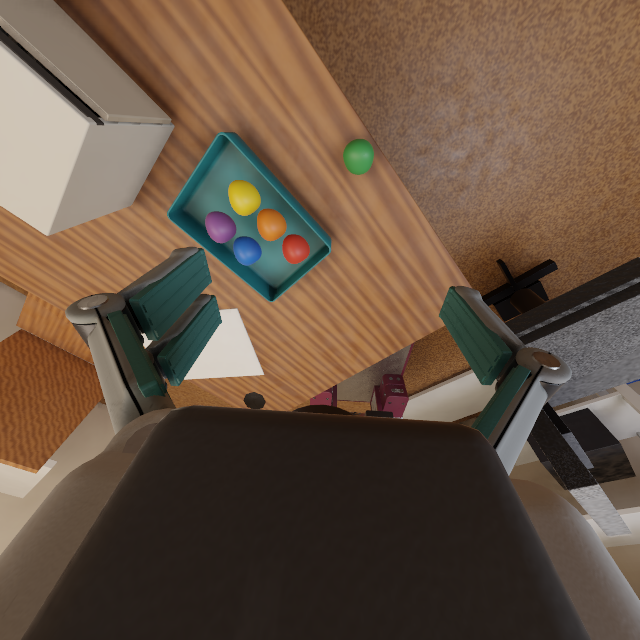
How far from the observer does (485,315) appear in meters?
0.10

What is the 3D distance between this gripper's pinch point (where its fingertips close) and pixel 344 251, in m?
0.35

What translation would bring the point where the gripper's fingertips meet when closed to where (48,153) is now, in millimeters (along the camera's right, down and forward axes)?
(-278, -155, 121)

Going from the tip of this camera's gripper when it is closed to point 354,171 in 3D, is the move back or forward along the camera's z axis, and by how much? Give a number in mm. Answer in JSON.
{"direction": "forward", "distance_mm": 230}

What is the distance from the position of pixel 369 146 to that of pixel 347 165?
3.6 centimetres

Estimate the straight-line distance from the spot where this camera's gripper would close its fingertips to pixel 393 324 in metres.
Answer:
0.46

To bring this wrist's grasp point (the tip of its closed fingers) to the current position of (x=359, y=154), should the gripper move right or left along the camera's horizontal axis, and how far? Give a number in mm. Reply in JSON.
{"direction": "right", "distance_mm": 49}

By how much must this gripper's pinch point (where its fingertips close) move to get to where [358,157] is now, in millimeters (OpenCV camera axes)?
(48, -208, 209)

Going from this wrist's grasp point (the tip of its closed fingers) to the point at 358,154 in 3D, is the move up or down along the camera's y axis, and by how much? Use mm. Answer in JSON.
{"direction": "up", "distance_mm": 210}

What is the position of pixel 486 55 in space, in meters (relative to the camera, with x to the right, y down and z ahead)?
(0.558, -0.886, 0.839)

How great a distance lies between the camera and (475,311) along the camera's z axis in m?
0.11

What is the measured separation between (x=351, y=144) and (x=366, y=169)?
0.04 meters

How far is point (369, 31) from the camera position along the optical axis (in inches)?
32.29

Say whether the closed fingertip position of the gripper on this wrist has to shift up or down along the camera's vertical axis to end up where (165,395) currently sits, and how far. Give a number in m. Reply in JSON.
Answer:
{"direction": "down", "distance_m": 0.032}

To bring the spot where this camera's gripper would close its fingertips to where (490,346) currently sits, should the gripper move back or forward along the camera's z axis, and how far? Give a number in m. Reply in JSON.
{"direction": "back", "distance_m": 0.040}

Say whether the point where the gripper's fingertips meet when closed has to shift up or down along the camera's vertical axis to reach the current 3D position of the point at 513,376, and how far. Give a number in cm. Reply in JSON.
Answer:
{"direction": "down", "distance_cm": 3.1}

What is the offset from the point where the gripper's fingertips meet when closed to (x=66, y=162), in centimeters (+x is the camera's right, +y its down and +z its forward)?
(-26.4, -14.8, 12.5)

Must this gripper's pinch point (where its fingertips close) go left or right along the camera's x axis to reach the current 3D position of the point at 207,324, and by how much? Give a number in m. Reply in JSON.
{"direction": "left", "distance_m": 0.061}

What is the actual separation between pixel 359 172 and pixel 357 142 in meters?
0.04

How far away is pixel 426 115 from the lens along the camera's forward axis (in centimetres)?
93.9
